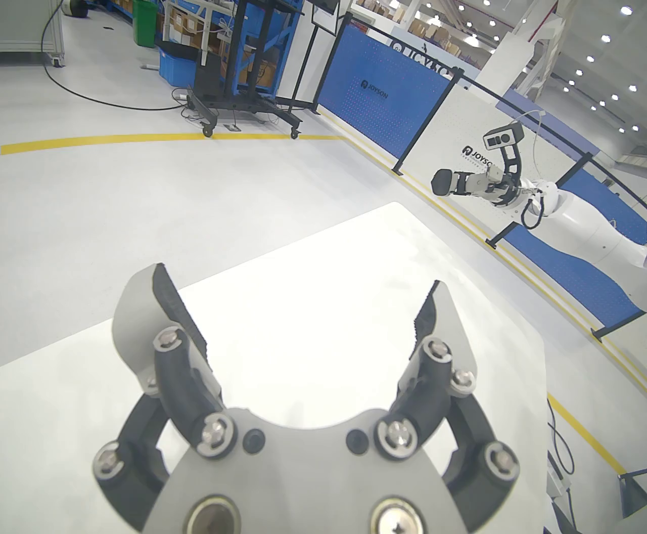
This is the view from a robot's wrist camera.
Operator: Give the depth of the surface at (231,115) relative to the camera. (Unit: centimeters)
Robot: 225.2
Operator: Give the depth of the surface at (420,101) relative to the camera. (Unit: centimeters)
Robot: 260.9
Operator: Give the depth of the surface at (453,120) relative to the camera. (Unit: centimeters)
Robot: 250.4
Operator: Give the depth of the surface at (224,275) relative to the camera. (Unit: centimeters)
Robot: 34.0
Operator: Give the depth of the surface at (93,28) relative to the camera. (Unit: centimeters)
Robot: 266.3
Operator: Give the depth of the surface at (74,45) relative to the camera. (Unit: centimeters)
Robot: 213.6
